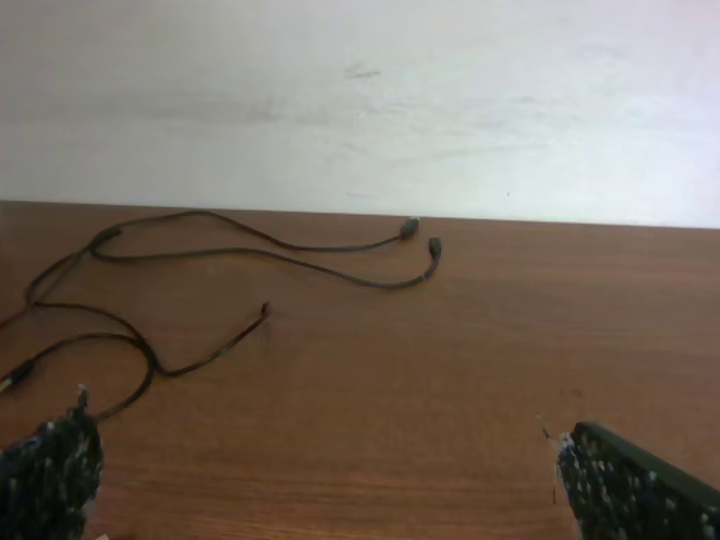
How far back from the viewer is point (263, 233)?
1.881 ft

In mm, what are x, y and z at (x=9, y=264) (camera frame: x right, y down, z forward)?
(-371, -6, 499)

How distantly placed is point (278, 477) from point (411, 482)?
3.09 inches

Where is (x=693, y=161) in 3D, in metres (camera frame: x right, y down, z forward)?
(0.385, -0.126, 0.571)

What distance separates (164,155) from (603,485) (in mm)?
636

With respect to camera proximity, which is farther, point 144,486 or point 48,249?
point 48,249

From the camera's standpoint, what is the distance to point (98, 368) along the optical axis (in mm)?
362

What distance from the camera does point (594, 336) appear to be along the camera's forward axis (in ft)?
1.349

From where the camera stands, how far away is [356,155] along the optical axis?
1.964 ft

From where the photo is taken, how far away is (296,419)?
12.76 inches

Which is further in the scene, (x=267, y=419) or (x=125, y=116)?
(x=125, y=116)

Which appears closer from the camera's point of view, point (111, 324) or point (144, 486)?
point (144, 486)

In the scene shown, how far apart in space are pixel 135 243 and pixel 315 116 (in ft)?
0.841

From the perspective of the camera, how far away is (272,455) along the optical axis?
298mm

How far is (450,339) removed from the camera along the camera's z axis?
1.322 feet

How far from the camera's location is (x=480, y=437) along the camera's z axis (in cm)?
31.5

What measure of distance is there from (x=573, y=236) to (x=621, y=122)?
0.136 meters
